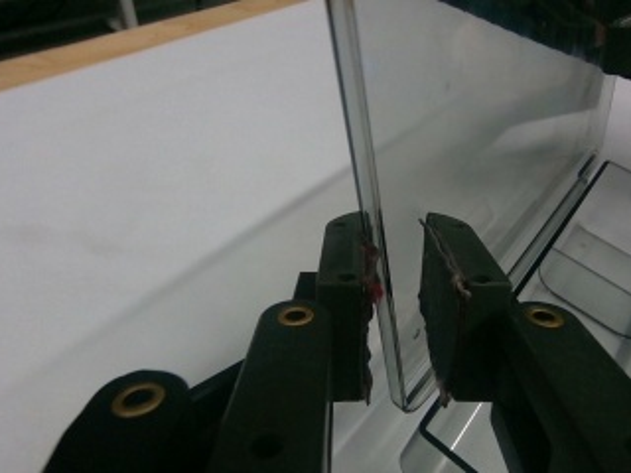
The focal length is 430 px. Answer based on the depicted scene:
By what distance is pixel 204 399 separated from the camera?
0.067 meters

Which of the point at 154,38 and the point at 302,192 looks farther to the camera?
the point at 154,38

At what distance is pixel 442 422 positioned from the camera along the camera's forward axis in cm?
11.7

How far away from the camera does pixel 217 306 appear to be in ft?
0.629

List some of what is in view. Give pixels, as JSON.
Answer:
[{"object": "clear plastic hinged lid", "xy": [470, 109]}]

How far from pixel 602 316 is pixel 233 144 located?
0.224 meters

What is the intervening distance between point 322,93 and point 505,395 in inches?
11.11

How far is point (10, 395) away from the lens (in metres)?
0.163

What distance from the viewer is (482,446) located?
15.5 cm

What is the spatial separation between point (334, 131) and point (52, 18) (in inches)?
72.91

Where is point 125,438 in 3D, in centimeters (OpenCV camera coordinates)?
(-2.3, 2.5, 5.5)

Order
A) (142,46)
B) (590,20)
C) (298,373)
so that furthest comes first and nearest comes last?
(142,46) > (590,20) > (298,373)

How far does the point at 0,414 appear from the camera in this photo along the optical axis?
159 millimetres

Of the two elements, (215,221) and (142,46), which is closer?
(215,221)

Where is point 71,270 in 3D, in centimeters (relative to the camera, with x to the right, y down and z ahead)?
(-10.8, 1.5, 20.1)

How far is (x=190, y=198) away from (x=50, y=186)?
72 mm

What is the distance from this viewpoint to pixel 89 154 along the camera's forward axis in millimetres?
255

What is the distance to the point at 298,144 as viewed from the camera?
0.898 feet
